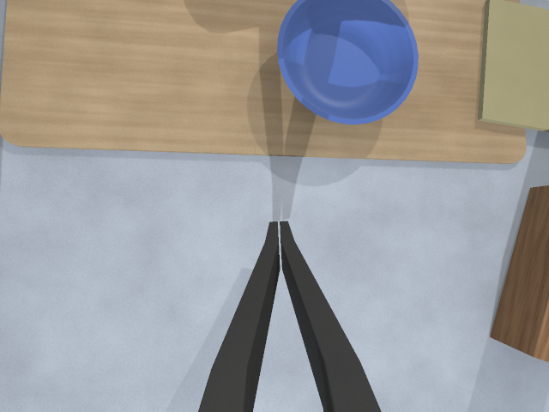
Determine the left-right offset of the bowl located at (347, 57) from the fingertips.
4.1 cm right
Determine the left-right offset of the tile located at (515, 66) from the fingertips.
15.1 cm right
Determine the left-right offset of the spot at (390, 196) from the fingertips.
6.8 cm right
